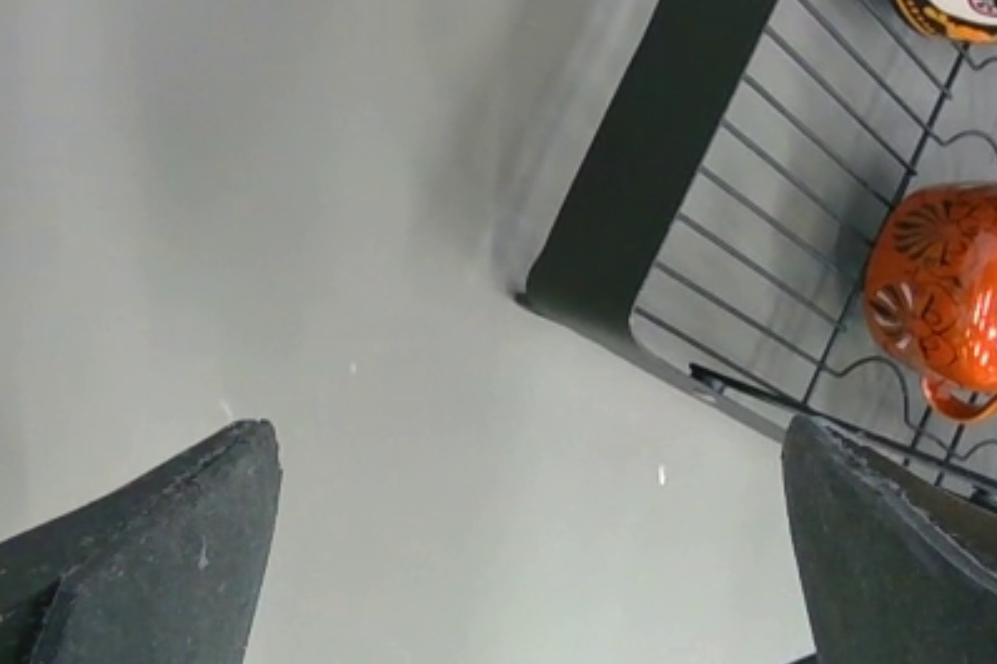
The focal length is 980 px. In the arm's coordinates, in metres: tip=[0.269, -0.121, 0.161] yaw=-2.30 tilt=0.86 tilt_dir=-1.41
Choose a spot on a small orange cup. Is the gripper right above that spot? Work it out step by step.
Small orange cup: at (978, 276)
Where the gripper would land: (216, 285)
Error right in the image: about 0.254 m
Error up in the image: about -0.017 m
Image right, in the arm's axes = (cos(yaw), sin(yaw)) = (cos(-2.30), sin(-2.30)) = (-0.666, -0.746)
Image up, in the arm's axes = (-sin(yaw), cos(yaw)) = (0.746, -0.666)
Move = error right * image right + error up * image up = 0.254 * (-0.666, -0.746) + (-0.017) * (0.746, -0.666) = (-0.182, -0.178) m
New position = tip + move = (0.269, -0.121) + (-0.182, -0.178) = (0.087, -0.299) m
Length of the move = sqrt((-0.182)^2 + (-0.178)^2) = 0.255 m
Lined up (within 0.02 m)? 0.255 >= 0.02, so no
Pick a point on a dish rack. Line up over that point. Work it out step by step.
Dish rack: at (777, 114)
Where the gripper would land: (216, 285)
Error right in the image: about 0.201 m
Error up in the image: about 0.041 m
Image right, in the arm's axes = (cos(yaw), sin(yaw)) = (cos(-2.30), sin(-2.30)) = (-0.666, -0.746)
Image up, in the arm's axes = (-sin(yaw), cos(yaw)) = (0.746, -0.666)
Move = error right * image right + error up * image up = 0.201 * (-0.666, -0.746) + 0.041 * (0.746, -0.666) = (-0.103, -0.177) m
New position = tip + move = (0.269, -0.121) + (-0.103, -0.177) = (0.166, -0.298) m
Length of the move = sqrt((-0.103)^2 + (-0.177)^2) = 0.205 m
Lined up to begin with (within 0.02 m)? 0.205 >= 0.02, so no
